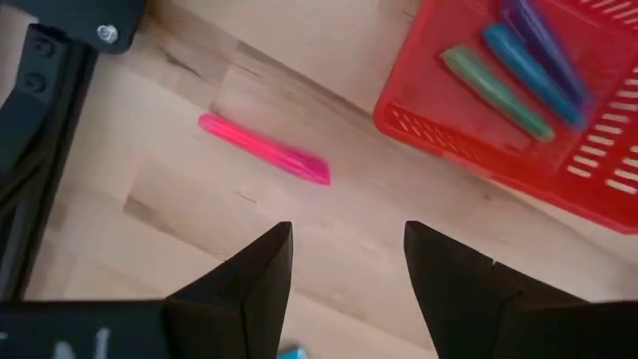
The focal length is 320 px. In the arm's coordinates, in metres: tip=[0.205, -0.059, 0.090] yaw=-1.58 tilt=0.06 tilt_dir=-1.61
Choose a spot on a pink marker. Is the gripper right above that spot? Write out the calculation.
Pink marker: pixel (284, 156)
Where the gripper would land: (328, 155)
Gap right in the picture ≈ -0.028 m
Gap up in the picture ≈ 0.001 m
Picture right, in the arm's axes = (cos(yaw), sin(yaw)) = (cos(-1.58), sin(-1.58)) = (-0.009, -1.000)
Picture up, in the arm's axes = (-sin(yaw), cos(yaw)) = (1.000, -0.009)
Move = gap right × picture right + gap up × picture up = -0.028 × (-0.009, -1.000) + 0.001 × (1.000, -0.009) = (0.001, 0.028) m
Goal = tip + move = (0.205, -0.059) + (0.001, 0.028) = (0.206, -0.031) m
Distance to move = √(0.001² + 0.028²) = 0.028 m
Lined up (within 0.02 m)? 0.028 ≥ 0.02, so no
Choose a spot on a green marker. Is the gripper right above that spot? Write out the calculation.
Green marker: pixel (464, 63)
Where the gripper would land: (328, 155)
Gap right in the picture ≈ 0.078 m
Gap up in the picture ≈ 0.056 m
Picture right, in the arm's axes = (cos(yaw), sin(yaw)) = (cos(-1.58), sin(-1.58)) = (-0.009, -1.000)
Picture up, in the arm's axes = (-sin(yaw), cos(yaw)) = (1.000, -0.009)
Move = gap right × picture right + gap up × picture up = 0.078 × (-0.009, -1.000) + 0.056 × (1.000, -0.009) = (0.055, -0.079) m
Goal = tip + move = (0.205, -0.059) + (0.055, -0.079) = (0.260, -0.138) m
Distance to move = √(0.055² + (-0.079)²) = 0.096 m
Lined up (within 0.02 m)? 0.096 ≥ 0.02, so no
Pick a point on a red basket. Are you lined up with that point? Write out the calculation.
Red basket: pixel (576, 171)
Where the gripper would land: (328, 155)
Gap right in the picture ≈ 0.154 m
Gap up in the picture ≈ -0.007 m
Picture right, in the arm's axes = (cos(yaw), sin(yaw)) = (cos(-1.58), sin(-1.58)) = (-0.009, -1.000)
Picture up, in the arm's axes = (-sin(yaw), cos(yaw)) = (1.000, -0.009)
Move = gap right × picture right + gap up × picture up = 0.154 × (-0.009, -1.000) + (-0.007) × (1.000, -0.009) = (-0.008, -0.154) m
Goal = tip + move = (0.205, -0.059) + (-0.008, -0.154) = (0.197, -0.213) m
Distance to move = √((-0.008)² + (-0.154)²) = 0.154 m
Lined up (within 0.02 m)? 0.154 ≥ 0.02, so no
